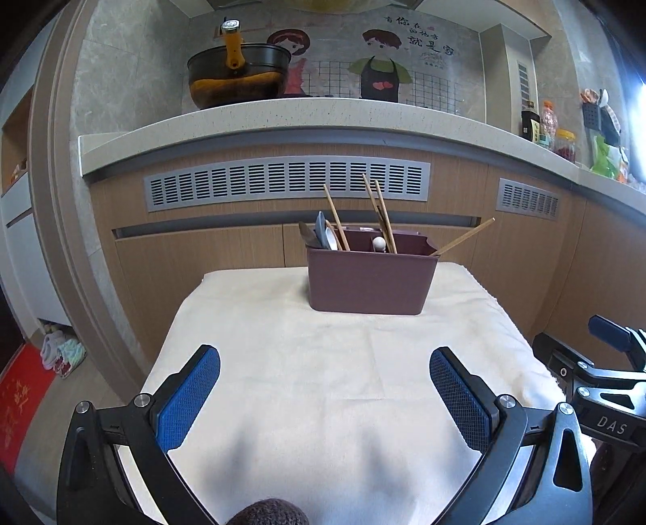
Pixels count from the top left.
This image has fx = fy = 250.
Which is farther out, pixel (416, 236) or pixel (244, 95)?
Options: pixel (416, 236) | pixel (244, 95)

pixel (244, 95)

Estimate the distance between the camera and pixel (400, 235).
Options: 80.1 cm | 38.0 cm | 18.1 cm

38.0 cm

Would you say pixel (133, 328) is behind pixel (138, 226), depth-wise, from the camera's view?
Options: Yes | No

Yes

If I drew a straight line from pixel (138, 226) to pixel (136, 220), how long would it be?
Options: 1.0 cm | 2.1 cm

2.1 cm

